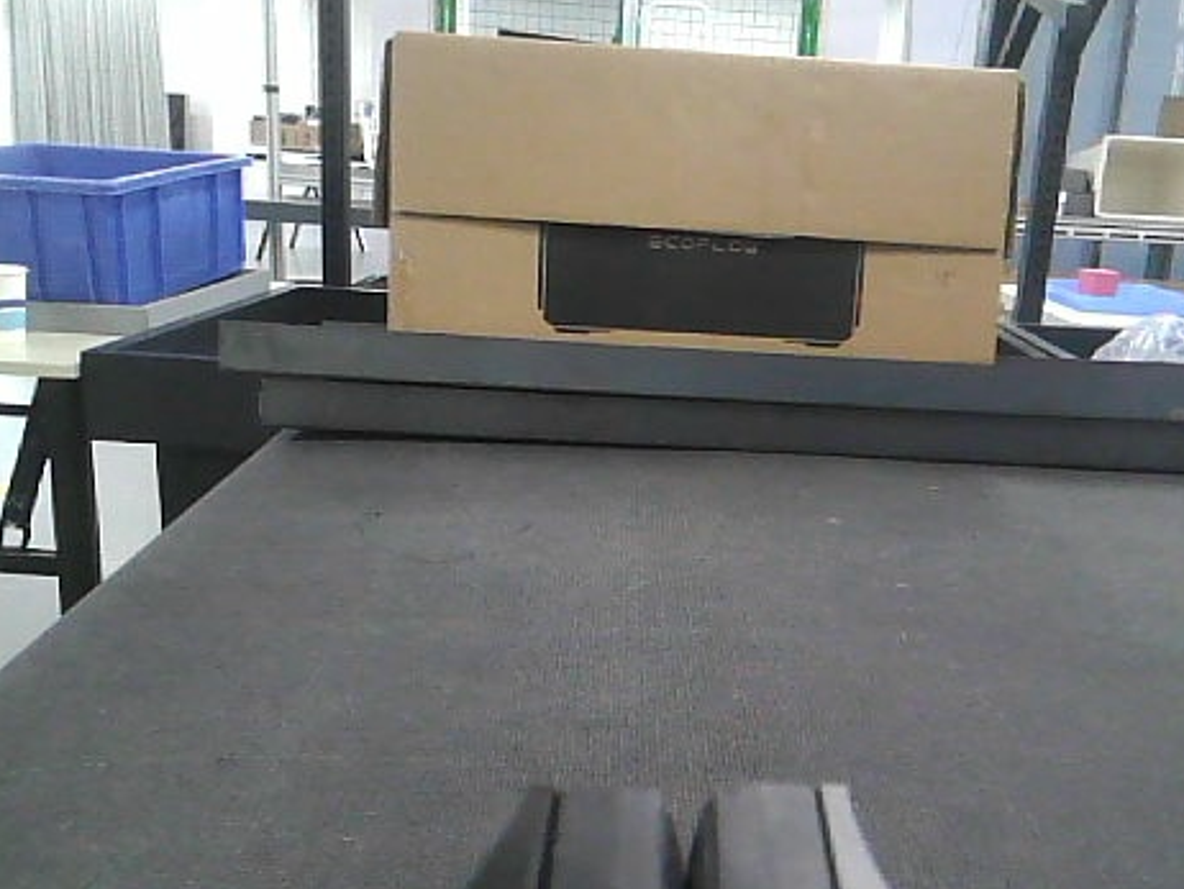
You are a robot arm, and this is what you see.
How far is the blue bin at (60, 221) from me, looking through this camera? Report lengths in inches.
56.5 in.
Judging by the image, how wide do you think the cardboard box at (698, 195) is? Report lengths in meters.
0.207 m.
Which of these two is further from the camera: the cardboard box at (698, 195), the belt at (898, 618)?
The cardboard box.
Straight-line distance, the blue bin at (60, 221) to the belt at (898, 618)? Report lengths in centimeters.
118.8 cm.
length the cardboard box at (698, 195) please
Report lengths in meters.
0.453 m.
